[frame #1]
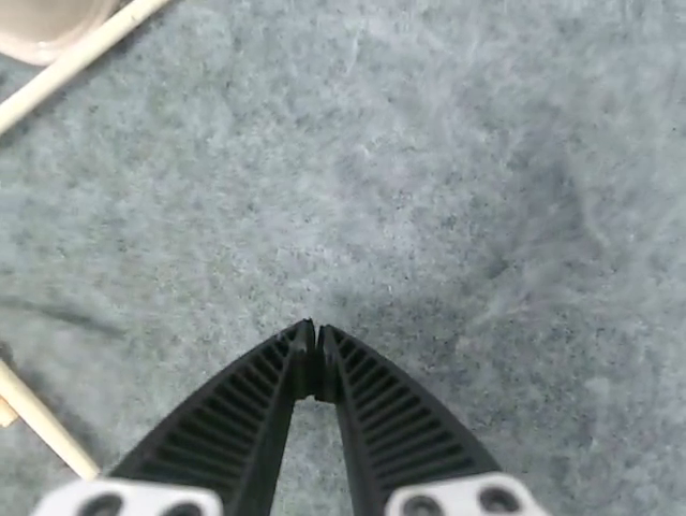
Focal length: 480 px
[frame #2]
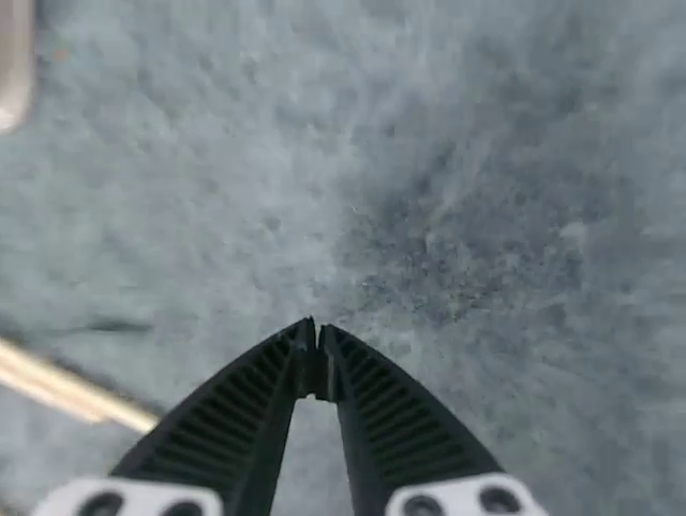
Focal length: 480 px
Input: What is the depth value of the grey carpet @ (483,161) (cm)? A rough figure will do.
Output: 16 cm
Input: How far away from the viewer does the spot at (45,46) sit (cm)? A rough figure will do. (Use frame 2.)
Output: 18 cm
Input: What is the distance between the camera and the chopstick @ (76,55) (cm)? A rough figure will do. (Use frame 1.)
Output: 15 cm
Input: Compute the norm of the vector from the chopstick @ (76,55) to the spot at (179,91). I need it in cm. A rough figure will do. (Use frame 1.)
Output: 3 cm
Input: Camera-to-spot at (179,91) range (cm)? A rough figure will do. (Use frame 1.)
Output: 16 cm
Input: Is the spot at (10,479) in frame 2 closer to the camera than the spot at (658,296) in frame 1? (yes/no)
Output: no
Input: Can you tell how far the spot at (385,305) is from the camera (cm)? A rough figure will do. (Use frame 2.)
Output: 17 cm
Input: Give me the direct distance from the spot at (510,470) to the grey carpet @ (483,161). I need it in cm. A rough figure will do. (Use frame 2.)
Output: 10 cm
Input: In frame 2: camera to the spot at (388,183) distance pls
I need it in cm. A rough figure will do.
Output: 17 cm
